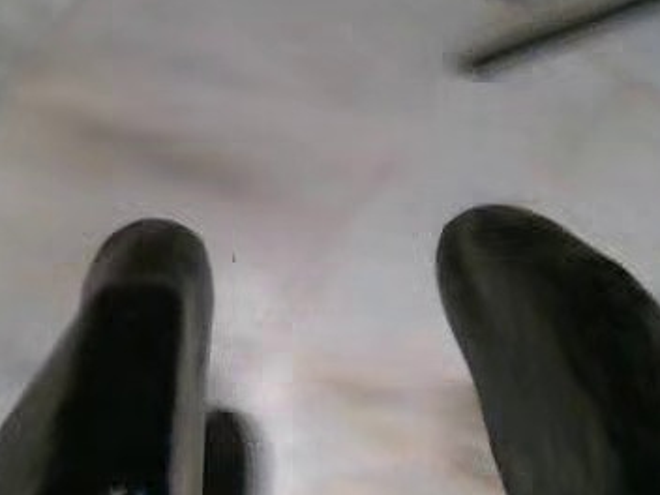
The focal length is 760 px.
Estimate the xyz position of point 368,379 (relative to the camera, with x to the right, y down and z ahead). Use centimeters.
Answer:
(3.2, 11.6, 67.7)

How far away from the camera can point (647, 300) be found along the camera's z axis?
7.9cm

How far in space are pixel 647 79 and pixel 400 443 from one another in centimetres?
45.1

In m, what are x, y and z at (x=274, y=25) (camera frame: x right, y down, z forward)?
(-0.057, -0.227, 0.769)

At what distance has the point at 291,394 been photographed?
0.664 meters

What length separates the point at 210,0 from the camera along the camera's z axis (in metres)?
0.765

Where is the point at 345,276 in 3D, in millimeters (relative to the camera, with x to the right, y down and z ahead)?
(13, 26, 691)

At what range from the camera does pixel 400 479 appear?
0.668 m

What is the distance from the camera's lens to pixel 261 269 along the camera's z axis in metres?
0.682

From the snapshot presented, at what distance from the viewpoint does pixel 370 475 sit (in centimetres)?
66.5

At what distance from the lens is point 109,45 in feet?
2.421

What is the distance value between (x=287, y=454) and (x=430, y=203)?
0.860ft

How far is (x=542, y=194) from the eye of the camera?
0.751 metres

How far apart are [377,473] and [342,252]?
194 millimetres

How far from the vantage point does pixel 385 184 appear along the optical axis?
2.368ft

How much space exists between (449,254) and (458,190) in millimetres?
641
